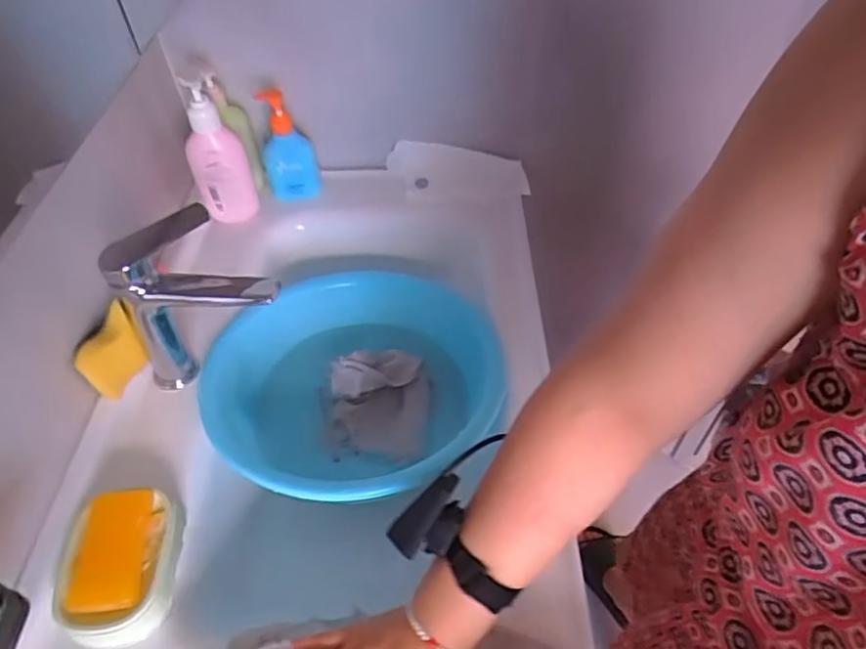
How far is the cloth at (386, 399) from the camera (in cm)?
78.1
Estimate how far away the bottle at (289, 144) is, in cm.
93.7
